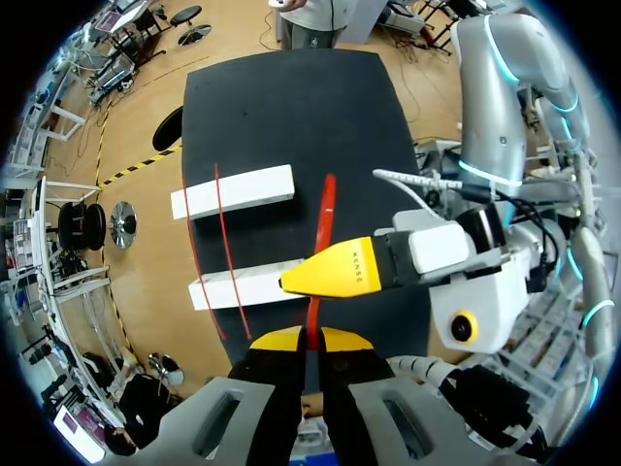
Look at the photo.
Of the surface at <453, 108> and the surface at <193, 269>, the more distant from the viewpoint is the surface at <453, 108>.
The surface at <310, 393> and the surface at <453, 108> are 2541mm apart.
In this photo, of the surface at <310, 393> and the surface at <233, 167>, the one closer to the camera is the surface at <233, 167>.
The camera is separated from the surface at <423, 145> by 1157mm.
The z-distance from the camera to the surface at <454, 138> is 1454mm.
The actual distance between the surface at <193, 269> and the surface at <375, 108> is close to 1377mm.
